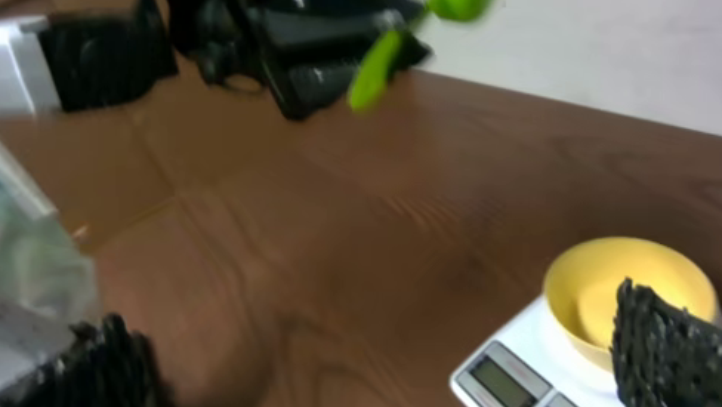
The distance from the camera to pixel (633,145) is 65.0 centimetres.
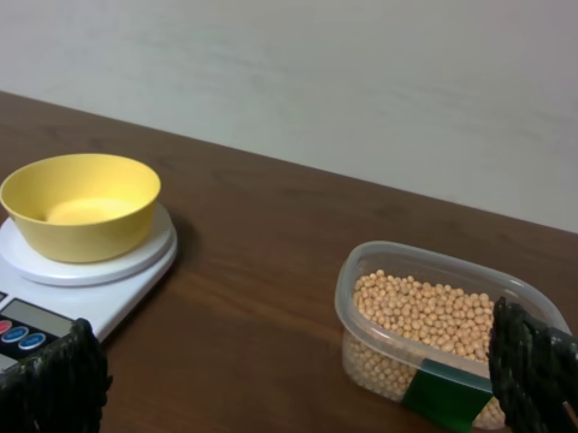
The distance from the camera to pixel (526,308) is 30.3 centimetres.
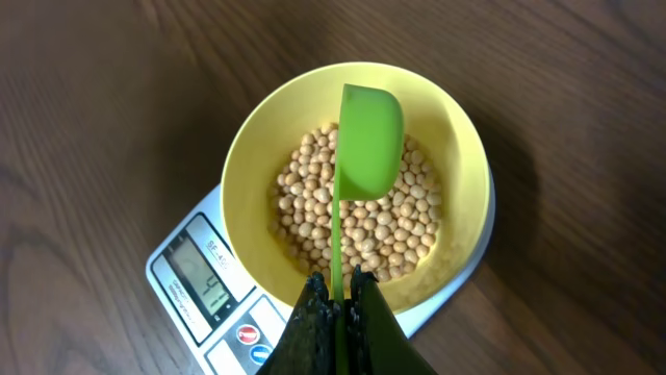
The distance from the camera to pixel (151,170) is 27.6 centimetres.
